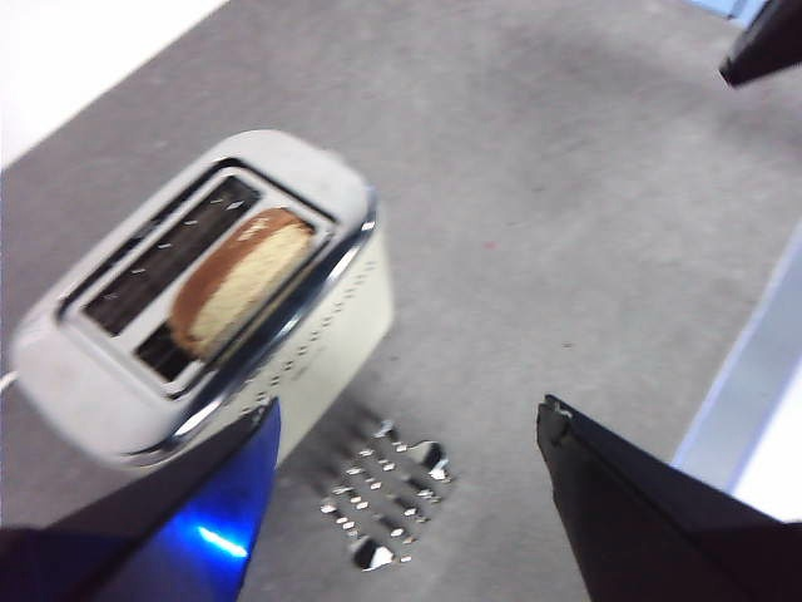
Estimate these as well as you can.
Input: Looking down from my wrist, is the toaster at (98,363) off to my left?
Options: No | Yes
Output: Yes
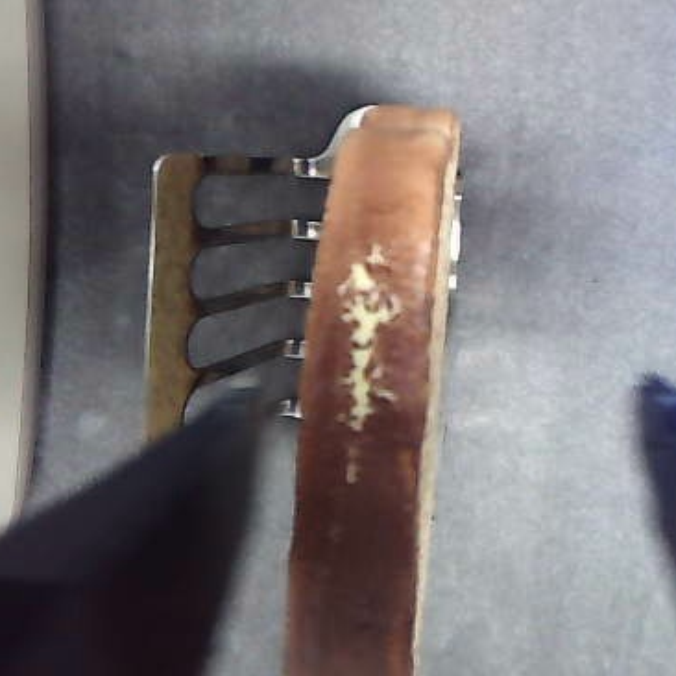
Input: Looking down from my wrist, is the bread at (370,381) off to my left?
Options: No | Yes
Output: Yes
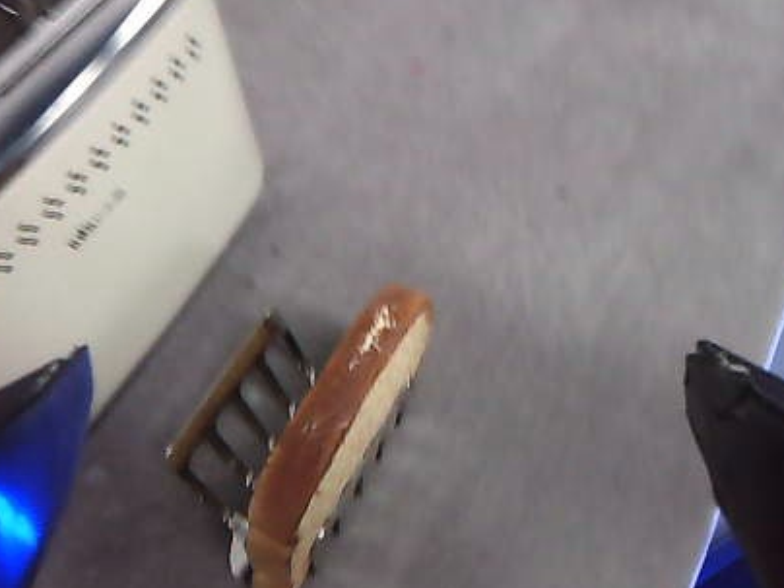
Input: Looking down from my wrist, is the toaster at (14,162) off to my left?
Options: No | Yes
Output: Yes
